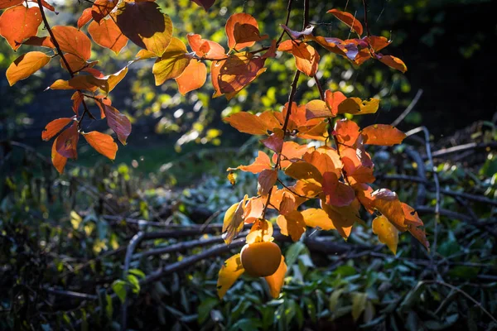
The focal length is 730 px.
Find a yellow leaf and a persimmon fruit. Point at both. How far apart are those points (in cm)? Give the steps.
Yellow leaf: at (229, 274), depth ≈ 129.0 cm
Persimmon fruit: at (261, 258), depth ≈ 119.3 cm
Offset in the image plane ≈ 6.8 cm
Depth offset = 129.0 − 119.3 = 9.7 cm
Total distance = √(offset in the image plane² + depth offset²) = √(6.8² + 9.7²) = 11.8 cm
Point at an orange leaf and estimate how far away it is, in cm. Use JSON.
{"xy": [171, 62], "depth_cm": 116.8}
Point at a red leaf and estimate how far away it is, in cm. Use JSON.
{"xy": [383, 135], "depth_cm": 121.1}
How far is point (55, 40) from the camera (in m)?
1.133
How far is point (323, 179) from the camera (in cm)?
113.2
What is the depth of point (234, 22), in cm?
117.4
